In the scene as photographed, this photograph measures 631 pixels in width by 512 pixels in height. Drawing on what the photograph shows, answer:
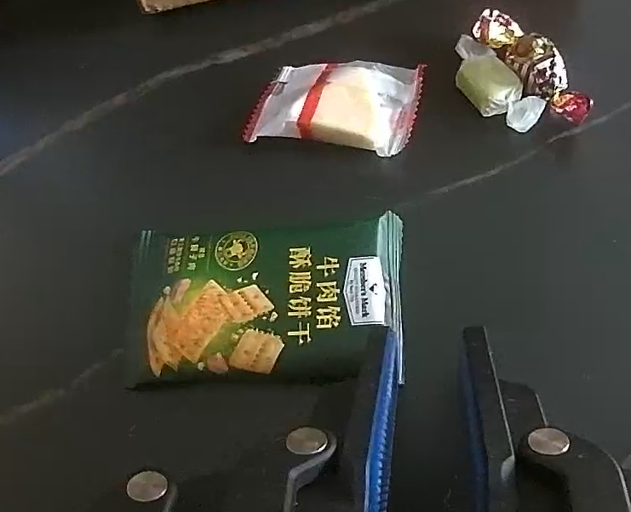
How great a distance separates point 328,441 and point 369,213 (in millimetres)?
102

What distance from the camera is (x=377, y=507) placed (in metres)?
0.072

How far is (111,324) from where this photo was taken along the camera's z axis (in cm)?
16.7

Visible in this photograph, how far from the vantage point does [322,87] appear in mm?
185

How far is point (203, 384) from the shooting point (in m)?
0.154

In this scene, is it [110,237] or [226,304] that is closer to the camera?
[226,304]

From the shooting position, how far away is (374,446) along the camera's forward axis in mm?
82

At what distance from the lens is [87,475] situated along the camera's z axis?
14.6 centimetres

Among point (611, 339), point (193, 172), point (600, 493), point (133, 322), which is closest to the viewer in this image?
point (600, 493)

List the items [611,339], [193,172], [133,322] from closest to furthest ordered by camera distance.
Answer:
1. [611,339]
2. [133,322]
3. [193,172]

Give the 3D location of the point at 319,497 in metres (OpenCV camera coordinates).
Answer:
(-0.001, 0.036, 0.073)

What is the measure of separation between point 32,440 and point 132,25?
0.196 m

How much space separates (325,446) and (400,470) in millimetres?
65

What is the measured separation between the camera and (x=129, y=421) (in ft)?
0.499

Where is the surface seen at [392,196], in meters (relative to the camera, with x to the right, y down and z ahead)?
(0.025, -0.020, 0.173)

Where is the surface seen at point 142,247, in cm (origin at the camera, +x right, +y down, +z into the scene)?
(-6.0, -0.2, 17.5)

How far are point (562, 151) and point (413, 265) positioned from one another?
0.072 m

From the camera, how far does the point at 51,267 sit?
0.181 meters

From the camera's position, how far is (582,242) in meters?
0.155

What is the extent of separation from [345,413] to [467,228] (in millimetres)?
91

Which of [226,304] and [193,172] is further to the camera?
[193,172]

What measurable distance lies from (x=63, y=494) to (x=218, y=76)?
0.561ft
